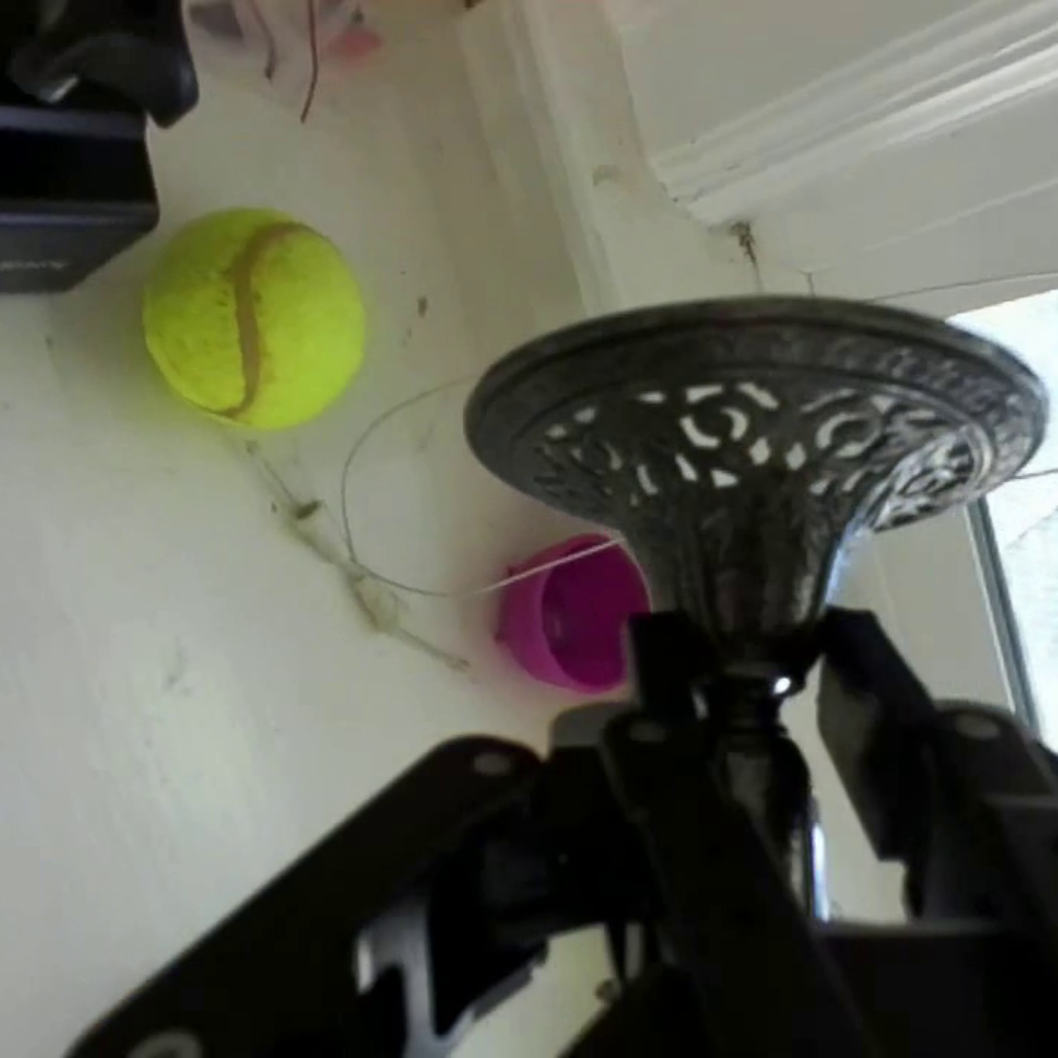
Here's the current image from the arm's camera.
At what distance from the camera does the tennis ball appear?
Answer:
Around 30.2 cm
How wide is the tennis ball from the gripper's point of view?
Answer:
Around 6.5 cm
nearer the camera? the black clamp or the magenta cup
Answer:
The black clamp
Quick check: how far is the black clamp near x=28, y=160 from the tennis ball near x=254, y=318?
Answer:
Around 7.1 cm
